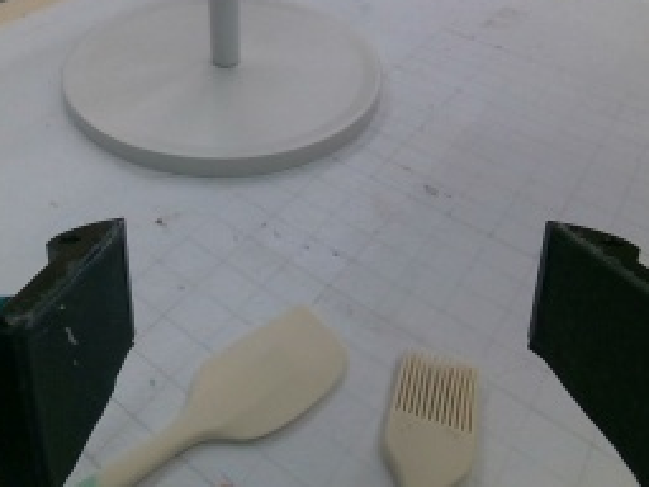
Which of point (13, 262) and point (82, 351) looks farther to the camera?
point (13, 262)

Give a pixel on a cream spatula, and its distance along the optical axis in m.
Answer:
[249, 396], 0.212 m

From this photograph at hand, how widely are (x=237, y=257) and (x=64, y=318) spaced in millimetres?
189

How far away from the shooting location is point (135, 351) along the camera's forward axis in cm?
22.0

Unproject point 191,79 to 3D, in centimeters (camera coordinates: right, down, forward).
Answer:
(-8.5, -10.4, 34.2)

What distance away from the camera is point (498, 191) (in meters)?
0.312

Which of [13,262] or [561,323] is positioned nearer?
[561,323]

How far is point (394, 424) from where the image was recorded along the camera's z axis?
206 mm

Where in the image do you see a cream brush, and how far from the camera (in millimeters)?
(432, 409), 212 millimeters

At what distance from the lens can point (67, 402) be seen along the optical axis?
0.237 feet

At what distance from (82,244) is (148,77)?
28.6 centimetres

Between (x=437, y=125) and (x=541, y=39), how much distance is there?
6.45 inches

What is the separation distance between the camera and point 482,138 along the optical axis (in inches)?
13.56

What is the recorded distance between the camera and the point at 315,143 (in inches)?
12.14

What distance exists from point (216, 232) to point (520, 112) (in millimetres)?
222

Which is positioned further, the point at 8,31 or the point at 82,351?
the point at 8,31

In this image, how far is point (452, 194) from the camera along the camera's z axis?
30.6cm

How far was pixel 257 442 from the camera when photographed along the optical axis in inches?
7.93

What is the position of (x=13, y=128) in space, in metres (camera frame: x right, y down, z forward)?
(-0.184, -0.068, 0.309)
